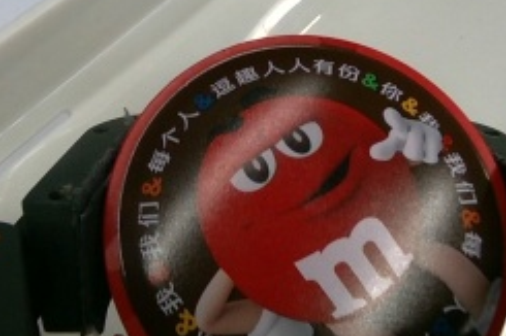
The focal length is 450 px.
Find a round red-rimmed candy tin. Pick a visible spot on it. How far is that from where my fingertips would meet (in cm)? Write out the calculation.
Where the fingertips would meet: at (288, 147), depth ≈ 11.4 cm
Round red-rimmed candy tin: at (308, 236), depth ≈ 6.9 cm
Forward = object depth - fingertip depth = 6.9 - 11.4 = -4.5 cm
Right of the fingertips ≈ -0.1 cm
Down from the fingertips ≈ 1.1 cm
Total distance = sqrt(forward^2 + right^2 + down^2) = sqrt((-4.5)^2 + (-0.1)^2 + 1.1^2) = 4.6 cm
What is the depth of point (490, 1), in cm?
19.7
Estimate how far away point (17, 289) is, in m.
0.06
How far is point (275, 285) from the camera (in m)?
0.07
